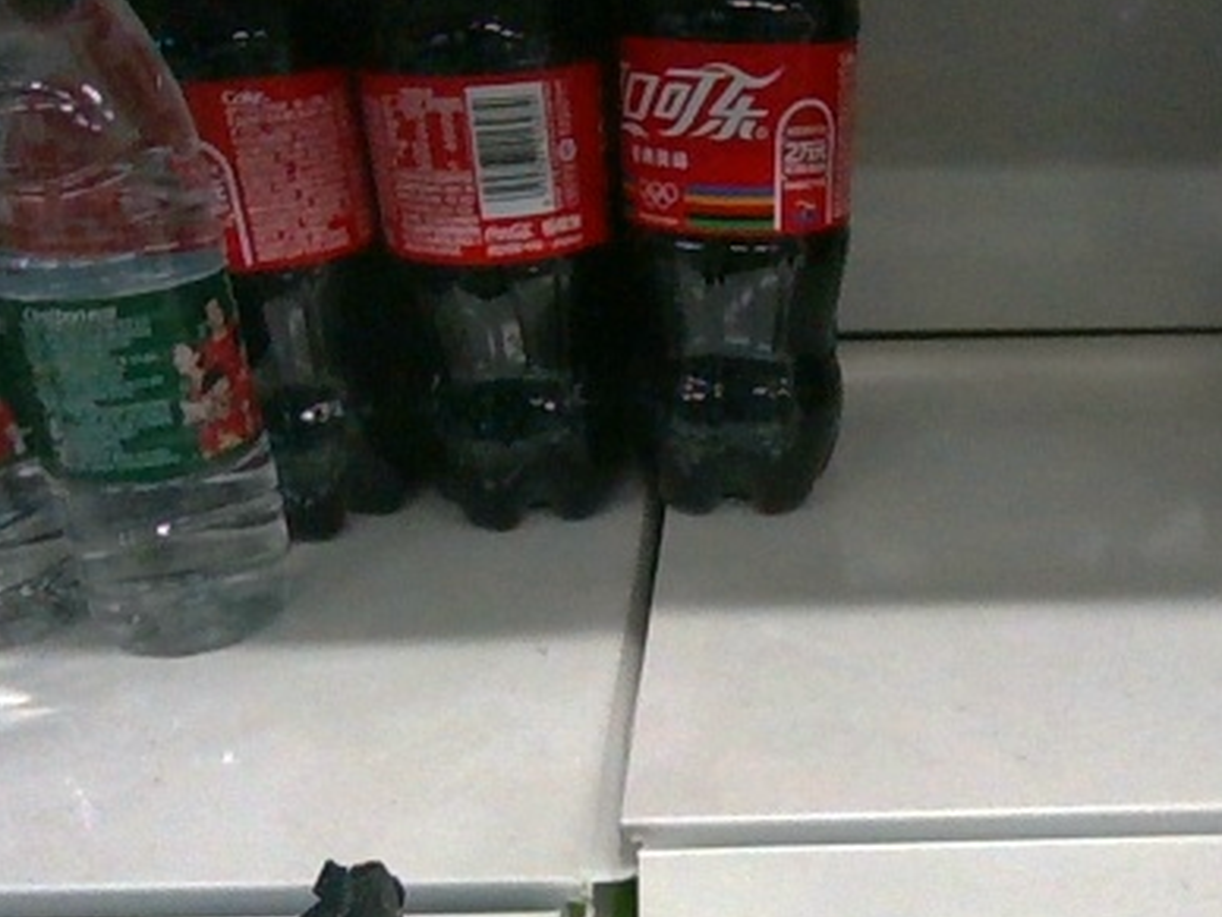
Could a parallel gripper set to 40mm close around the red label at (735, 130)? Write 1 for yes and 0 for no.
0
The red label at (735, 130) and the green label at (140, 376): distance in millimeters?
189mm
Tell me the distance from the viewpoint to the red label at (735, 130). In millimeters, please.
391mm
